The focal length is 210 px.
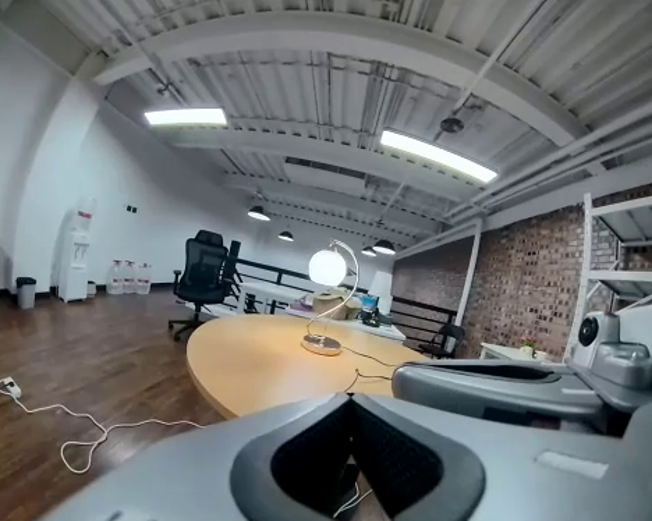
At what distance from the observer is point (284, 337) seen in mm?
786

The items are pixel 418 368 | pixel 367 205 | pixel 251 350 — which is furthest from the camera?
pixel 367 205

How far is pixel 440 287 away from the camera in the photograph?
386.8 cm

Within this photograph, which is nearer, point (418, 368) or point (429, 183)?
point (418, 368)

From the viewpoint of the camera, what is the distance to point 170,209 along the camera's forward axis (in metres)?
3.71

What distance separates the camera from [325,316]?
1.35 metres

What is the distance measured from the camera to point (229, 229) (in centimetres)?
574.6

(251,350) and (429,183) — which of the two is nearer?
(251,350)

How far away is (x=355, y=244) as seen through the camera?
17.663 feet

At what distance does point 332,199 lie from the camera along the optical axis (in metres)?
4.81

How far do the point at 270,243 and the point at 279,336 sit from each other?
5.03 meters

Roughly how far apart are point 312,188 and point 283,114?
2243mm

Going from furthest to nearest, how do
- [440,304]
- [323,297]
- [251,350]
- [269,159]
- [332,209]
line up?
[332,209] → [269,159] → [440,304] → [323,297] → [251,350]

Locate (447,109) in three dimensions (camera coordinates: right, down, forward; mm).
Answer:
(1197, -1614, 1762)

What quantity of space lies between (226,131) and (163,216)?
6.380 feet

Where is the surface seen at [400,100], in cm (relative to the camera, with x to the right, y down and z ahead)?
(73.9, -172.9, 192.2)

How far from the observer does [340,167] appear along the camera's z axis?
3386mm

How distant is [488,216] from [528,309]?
1784 mm

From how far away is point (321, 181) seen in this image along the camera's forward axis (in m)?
3.75

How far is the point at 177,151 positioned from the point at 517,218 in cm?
569.2

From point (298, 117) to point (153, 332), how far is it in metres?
3.19

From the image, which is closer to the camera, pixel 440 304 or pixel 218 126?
pixel 218 126

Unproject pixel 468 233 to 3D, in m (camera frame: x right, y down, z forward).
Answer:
(2.527, -0.554, 3.285)
